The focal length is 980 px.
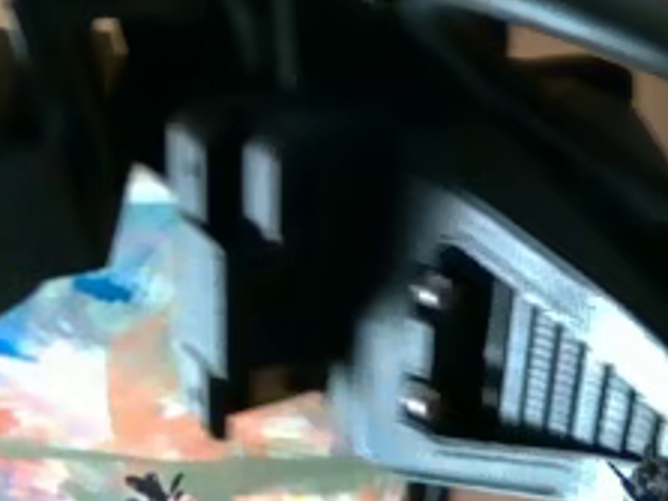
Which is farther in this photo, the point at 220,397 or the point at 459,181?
the point at 220,397

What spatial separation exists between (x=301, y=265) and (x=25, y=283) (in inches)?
4.36

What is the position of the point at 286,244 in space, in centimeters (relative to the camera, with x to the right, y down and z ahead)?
(-0.8, -0.1, 16.0)

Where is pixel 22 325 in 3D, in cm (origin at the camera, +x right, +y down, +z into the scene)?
(-32.8, 7.9, 105.0)

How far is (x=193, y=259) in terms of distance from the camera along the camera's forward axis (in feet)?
0.554

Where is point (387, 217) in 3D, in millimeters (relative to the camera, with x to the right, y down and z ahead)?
(9, -6, 162)

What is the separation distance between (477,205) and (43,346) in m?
0.991

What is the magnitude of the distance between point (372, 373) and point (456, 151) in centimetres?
4.5

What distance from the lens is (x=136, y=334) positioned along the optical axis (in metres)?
1.062

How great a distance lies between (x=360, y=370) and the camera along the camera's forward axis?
0.177 metres

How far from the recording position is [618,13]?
0.330 feet

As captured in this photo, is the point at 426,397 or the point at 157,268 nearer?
the point at 426,397

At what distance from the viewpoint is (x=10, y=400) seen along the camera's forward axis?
3.716 ft

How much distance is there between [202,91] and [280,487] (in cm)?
106.7

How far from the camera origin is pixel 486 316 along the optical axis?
0.510 ft

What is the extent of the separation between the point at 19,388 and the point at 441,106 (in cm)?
103.3

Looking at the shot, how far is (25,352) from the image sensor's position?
1078mm

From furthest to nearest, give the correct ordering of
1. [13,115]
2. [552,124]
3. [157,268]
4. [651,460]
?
[157,268]
[13,115]
[552,124]
[651,460]

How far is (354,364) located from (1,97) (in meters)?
0.127

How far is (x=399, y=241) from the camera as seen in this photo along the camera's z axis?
0.527ft

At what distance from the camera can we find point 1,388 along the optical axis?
3.661ft

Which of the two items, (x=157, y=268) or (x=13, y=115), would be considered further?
(x=157, y=268)

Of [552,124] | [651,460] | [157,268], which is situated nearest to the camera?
[651,460]
